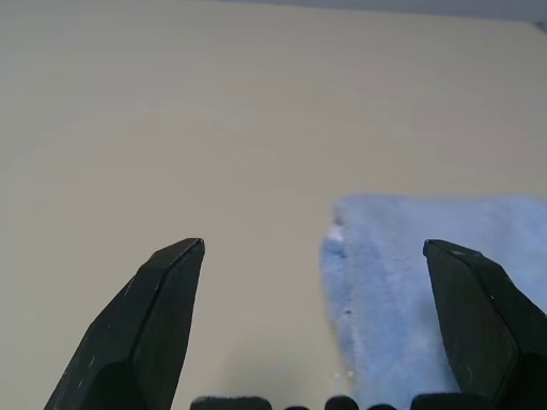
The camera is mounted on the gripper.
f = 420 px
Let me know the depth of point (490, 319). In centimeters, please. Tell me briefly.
Close to 8.6 cm.
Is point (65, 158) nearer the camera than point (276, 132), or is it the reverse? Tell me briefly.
Point (65, 158), I think.
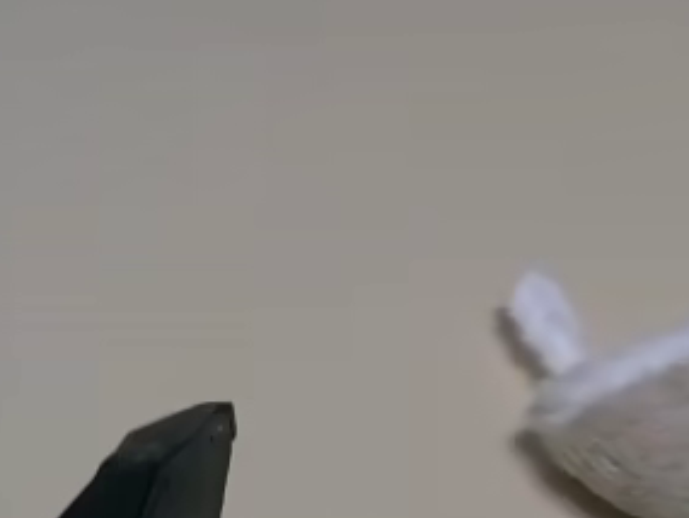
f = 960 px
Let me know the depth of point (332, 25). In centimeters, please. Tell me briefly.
Close to 40.8 cm.
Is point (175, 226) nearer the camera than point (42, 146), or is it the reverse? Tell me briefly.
Point (175, 226), I think.
